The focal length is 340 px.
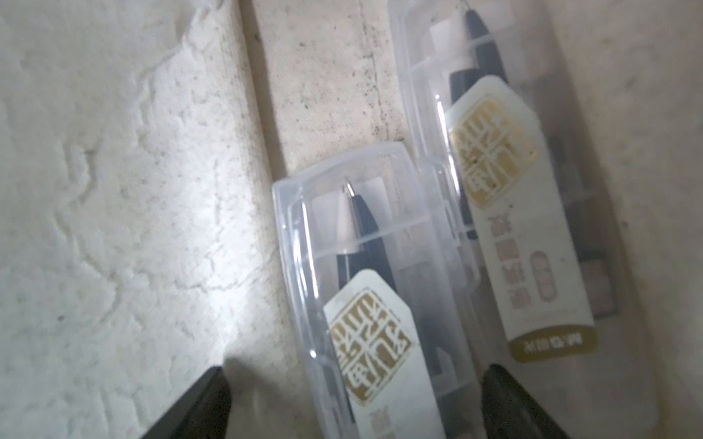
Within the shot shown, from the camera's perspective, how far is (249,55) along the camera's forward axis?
102mm

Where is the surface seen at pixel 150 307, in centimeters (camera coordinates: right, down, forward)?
(-5.5, 2.2, 9.4)

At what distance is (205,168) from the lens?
3.87 inches

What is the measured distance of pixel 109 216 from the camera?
0.308ft

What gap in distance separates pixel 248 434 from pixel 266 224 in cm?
5.4

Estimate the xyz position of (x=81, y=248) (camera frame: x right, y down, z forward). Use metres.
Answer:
(-0.072, 0.007, 0.091)

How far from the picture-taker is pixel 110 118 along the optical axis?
95 millimetres

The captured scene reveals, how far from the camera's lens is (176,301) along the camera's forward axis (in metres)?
0.10

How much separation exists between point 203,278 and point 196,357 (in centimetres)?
2.0

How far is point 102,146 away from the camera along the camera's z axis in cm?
9.4

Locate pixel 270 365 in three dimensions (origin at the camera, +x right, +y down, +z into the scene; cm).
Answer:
(-2.3, 3.8, 9.8)

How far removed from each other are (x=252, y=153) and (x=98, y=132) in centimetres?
4.2

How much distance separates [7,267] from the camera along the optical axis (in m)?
0.09

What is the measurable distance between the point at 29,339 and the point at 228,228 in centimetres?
5.2

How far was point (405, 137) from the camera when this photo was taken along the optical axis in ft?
0.33

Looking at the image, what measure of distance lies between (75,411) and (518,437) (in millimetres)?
105

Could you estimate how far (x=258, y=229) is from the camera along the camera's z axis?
99 millimetres

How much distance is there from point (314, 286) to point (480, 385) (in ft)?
0.17
